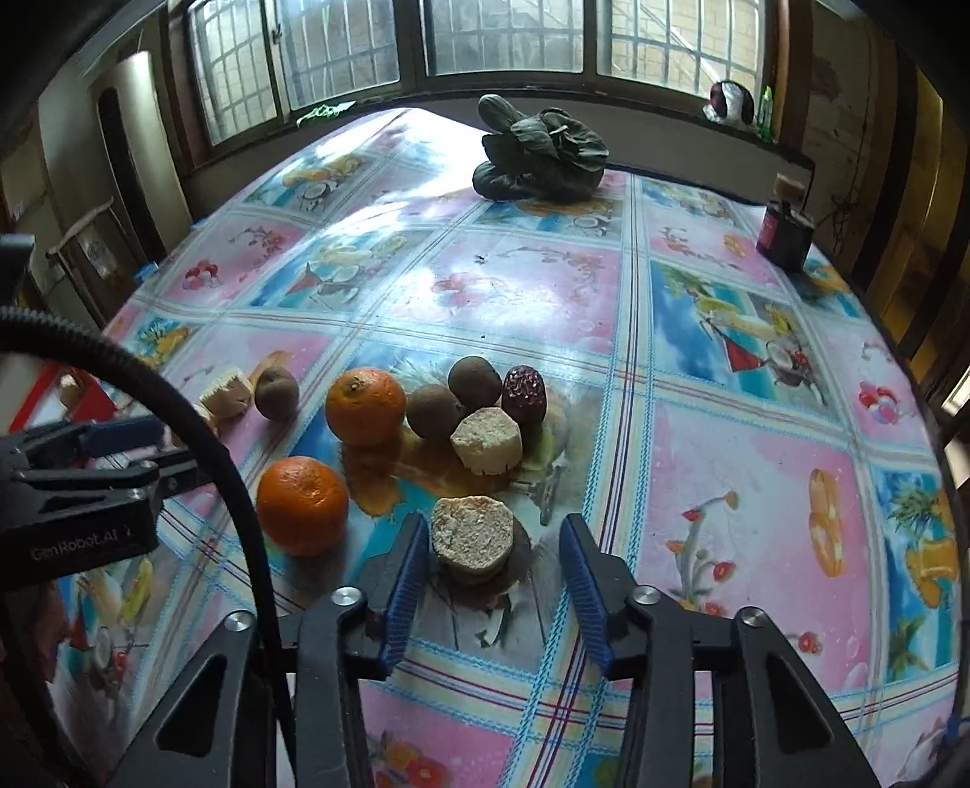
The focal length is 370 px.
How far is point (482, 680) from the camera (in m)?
0.097
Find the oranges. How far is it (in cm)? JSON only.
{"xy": [302, 505], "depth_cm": 10.7}
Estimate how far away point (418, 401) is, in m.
0.142
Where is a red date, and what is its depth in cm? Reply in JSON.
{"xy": [525, 391], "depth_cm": 14.6}
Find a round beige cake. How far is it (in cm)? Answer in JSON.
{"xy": [474, 534], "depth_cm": 11.5}
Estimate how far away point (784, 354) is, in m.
0.178
